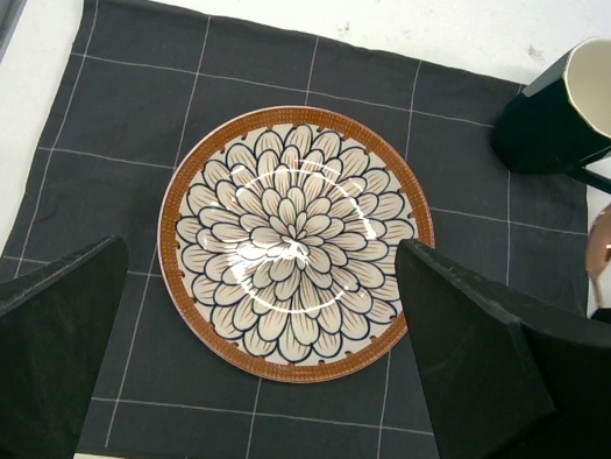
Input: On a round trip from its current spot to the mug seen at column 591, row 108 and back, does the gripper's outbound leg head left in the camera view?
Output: No.
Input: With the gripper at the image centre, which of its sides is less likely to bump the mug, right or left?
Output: Left.
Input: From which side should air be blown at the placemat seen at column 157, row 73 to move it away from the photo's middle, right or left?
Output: Right.
